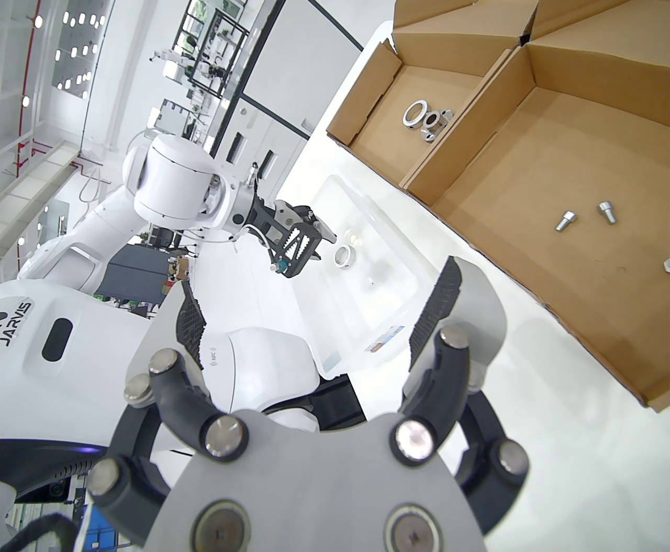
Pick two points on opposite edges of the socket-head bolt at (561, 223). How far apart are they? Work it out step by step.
Physical size ≈ 2.4 cm
Edge pixels: (555, 230), (574, 212)
Size in the image = √((574 - 555)² + (230 - 212)²) = 26 px
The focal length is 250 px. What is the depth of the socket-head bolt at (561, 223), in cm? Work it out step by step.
Distance from the camera = focal length × physical size / size in the image = 250 × 2.4 / 26 = 23.1 cm
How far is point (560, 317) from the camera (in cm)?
20.7
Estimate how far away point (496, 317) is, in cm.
7.5
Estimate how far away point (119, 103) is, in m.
5.233
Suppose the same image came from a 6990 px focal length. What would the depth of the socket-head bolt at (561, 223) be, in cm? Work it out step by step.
Distance from the camera = focal length × physical size / size in the image = 6990 × 2.4 / 26 = 645.2 cm
